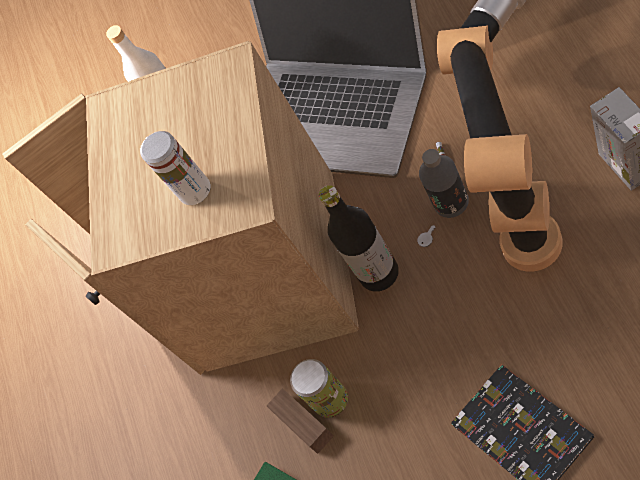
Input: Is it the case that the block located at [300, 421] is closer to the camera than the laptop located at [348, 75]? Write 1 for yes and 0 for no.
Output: 1
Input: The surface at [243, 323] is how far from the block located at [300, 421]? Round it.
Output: 0.2 m
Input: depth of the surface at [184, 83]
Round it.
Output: 1.7 m
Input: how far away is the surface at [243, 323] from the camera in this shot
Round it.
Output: 1.8 m
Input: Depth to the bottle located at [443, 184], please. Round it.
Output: 1.8 m
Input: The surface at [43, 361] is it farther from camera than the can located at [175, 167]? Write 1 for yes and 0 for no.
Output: 1
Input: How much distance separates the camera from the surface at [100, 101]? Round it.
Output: 1.7 m
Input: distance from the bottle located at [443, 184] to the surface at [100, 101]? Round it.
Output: 0.6 m
